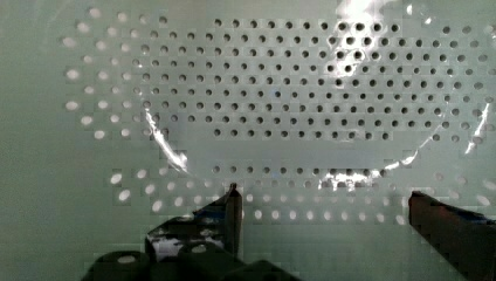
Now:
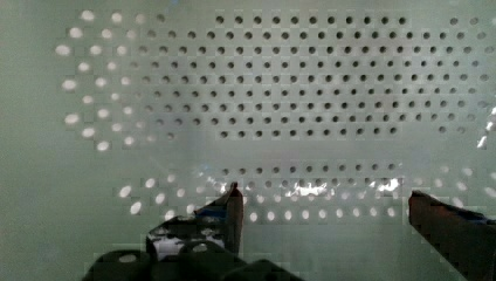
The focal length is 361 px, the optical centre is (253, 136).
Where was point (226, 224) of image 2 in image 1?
on the gripper
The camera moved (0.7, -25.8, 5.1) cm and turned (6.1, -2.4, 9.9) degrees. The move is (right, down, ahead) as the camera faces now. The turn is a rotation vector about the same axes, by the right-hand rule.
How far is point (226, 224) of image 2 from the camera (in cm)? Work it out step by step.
Match in image 1: it moves with the camera, so can't triangulate
Depth: about 12.2 cm
